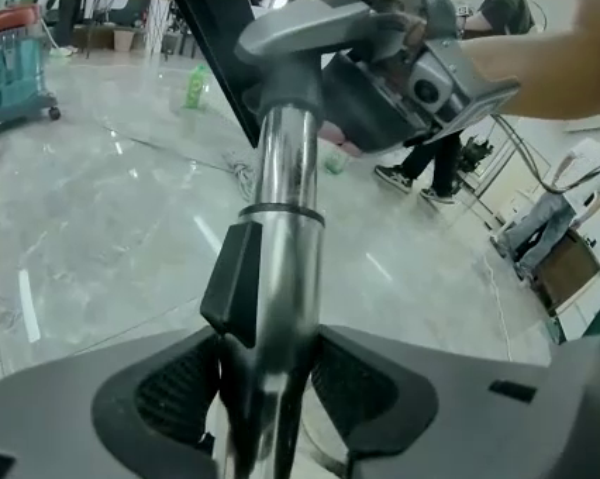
What depth would a depth sensor at the camera report for the surface at x=437, y=95?
Roughly 11.4 centimeters
Estimate how far the surface at x=358, y=182 lies from the surface at x=235, y=140 in the physical scene.
Roughly 67.3 centimeters
What is the distance between the camera and the surface at x=235, y=140?
Roughly 85.8 centimeters
Pick the nearer of the surface at x=164, y=172 and the surface at x=358, y=182.
The surface at x=164, y=172
